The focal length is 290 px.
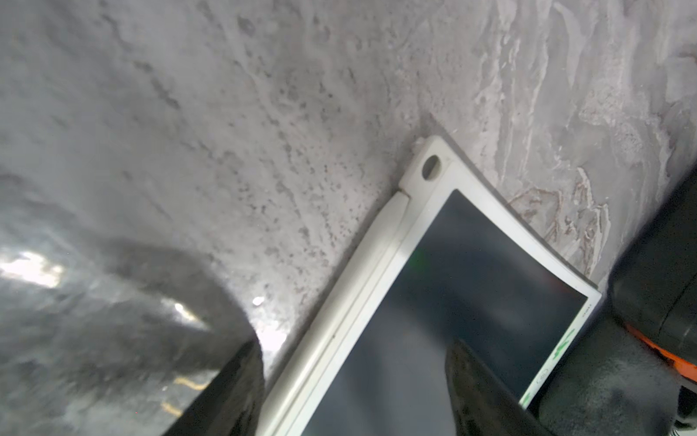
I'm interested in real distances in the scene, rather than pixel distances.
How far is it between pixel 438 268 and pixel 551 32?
9.1 cm

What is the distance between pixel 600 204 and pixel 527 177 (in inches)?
3.27

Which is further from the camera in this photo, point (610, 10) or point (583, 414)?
point (583, 414)

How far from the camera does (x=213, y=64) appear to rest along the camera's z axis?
0.062m

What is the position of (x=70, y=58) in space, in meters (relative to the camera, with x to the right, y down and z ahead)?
(-0.051, -0.027, 0.053)

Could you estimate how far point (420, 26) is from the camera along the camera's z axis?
7.8 centimetres

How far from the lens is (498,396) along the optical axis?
7.1 cm

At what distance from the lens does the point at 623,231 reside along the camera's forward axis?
0.207 meters

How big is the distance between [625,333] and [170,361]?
1.126 feet

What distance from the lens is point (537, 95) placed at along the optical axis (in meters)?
0.108

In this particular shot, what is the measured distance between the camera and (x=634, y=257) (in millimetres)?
233

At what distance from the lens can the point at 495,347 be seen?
0.175 m

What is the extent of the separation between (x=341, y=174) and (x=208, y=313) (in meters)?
0.052

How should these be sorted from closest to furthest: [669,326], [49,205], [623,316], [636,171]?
[49,205] < [636,171] < [669,326] < [623,316]

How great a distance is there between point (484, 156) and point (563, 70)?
4.6cm

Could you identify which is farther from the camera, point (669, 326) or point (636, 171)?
point (669, 326)

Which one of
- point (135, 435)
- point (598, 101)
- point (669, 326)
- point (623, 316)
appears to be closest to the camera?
point (135, 435)

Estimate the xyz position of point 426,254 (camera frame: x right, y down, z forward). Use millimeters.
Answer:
(30, 13, 112)

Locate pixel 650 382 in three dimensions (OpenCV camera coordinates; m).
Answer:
(0.256, 0.130, 0.250)

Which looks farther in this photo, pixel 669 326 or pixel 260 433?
pixel 669 326

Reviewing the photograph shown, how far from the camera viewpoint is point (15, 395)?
7.3cm

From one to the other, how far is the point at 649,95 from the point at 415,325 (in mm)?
168

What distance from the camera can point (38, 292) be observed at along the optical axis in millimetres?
66
